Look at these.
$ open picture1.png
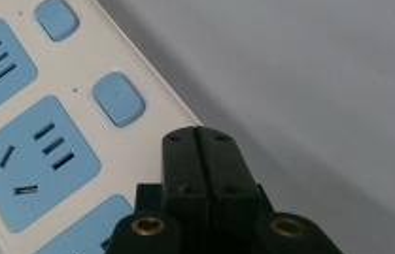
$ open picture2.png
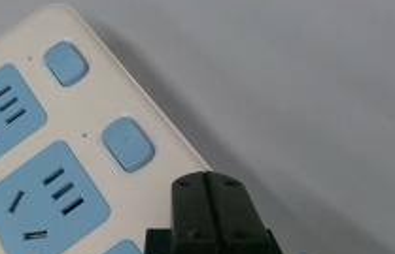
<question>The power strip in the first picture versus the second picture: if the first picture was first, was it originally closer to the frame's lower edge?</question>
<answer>no</answer>
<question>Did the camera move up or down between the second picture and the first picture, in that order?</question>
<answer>down</answer>
